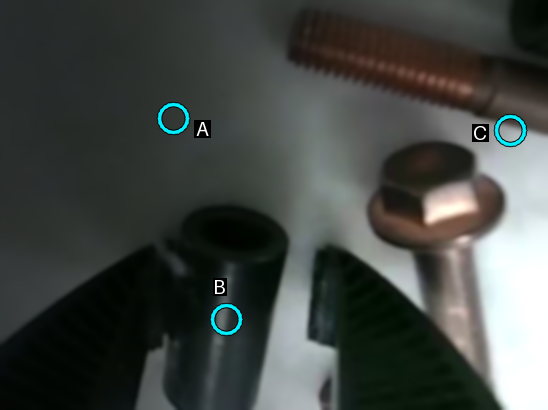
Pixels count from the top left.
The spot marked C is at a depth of 11 cm.
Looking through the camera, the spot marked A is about 11 cm away.
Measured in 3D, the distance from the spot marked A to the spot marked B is 3 cm.
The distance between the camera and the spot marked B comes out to 11 cm.
